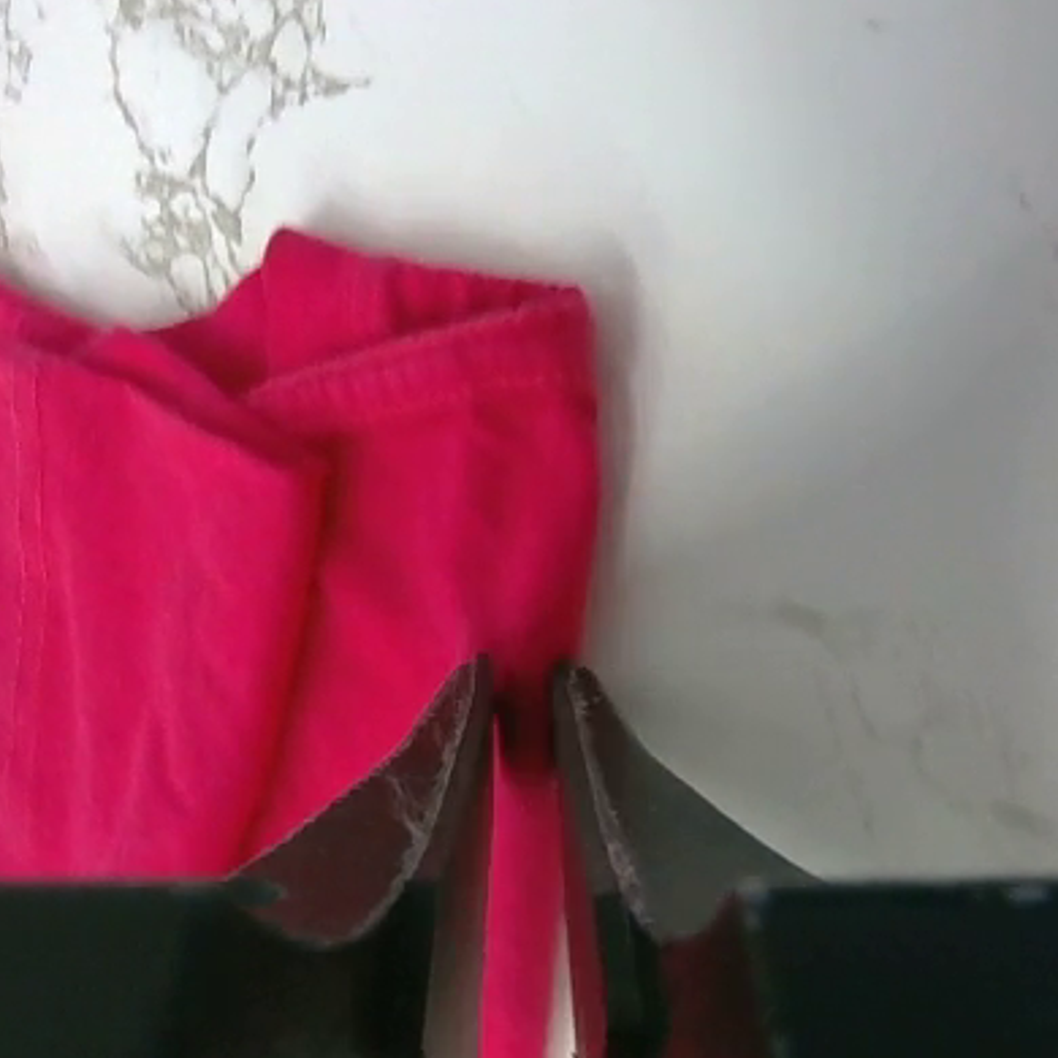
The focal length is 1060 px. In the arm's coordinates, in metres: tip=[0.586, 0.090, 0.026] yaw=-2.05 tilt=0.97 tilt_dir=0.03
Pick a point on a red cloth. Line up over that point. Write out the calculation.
Red cloth: pixel (158, 579)
Where the gripper would land: (530, 688)
Error right in the picture ≈ -0.073 m
Error up in the picture ≈ 0.013 m
Picture right, in the arm's axes = (cos(yaw), sin(yaw)) = (cos(-2.05), sin(-2.05)) = (-0.461, -0.887)
Picture up, in the arm's axes = (-sin(yaw), cos(yaw)) = (0.887, -0.461)
Move = error right * picture right + error up * picture up = -0.073 * (-0.461, -0.887) + 0.013 * (0.887, -0.461) = (0.045, 0.059) m
Target = tip + move = (0.586, 0.090) + (0.045, 0.059) = (0.631, 0.149) m
Distance to move = sqrt(0.045^2 + 0.059^2) = 0.074 m
Lined up already (within 0.02 m)? 0.074 >= 0.02, so no
